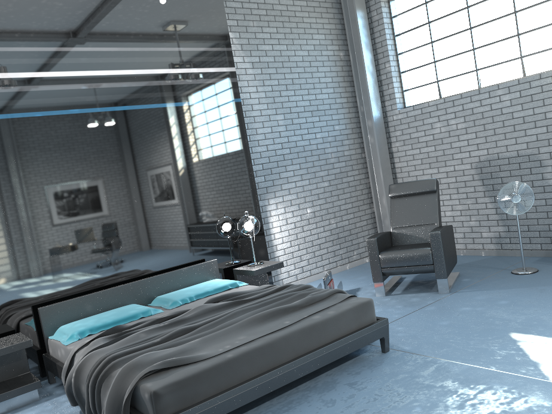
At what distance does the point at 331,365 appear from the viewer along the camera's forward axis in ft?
12.7

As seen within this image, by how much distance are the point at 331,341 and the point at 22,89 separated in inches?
135

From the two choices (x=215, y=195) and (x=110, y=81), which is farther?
(x=215, y=195)

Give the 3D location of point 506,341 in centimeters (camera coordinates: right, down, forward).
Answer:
(163, 95, 377)

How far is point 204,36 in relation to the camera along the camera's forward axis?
5.86m

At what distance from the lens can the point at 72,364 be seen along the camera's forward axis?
12.7 feet

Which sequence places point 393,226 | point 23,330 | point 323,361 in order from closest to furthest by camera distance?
point 323,361
point 23,330
point 393,226

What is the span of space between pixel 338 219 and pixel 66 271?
12.0 feet

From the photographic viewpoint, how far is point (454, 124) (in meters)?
6.63

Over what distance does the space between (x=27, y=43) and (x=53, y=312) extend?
240 centimetres

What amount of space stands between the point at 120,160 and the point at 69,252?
1009mm

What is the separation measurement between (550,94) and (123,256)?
15.5 feet

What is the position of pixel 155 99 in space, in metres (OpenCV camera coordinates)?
(-1.24, -1.10, 5.45)

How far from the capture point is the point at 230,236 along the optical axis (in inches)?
233

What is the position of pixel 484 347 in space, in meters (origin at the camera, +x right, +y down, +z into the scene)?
(1.46, 0.98, 3.74)

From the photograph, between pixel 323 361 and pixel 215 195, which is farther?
pixel 215 195

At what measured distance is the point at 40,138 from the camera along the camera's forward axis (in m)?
4.74

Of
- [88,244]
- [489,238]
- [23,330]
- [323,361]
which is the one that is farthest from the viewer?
[489,238]

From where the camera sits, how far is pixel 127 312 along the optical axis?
15.0 feet

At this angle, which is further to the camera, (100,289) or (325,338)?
(100,289)

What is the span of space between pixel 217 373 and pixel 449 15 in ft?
17.9

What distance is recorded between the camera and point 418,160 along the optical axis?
7.13 m

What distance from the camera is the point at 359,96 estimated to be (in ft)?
24.2
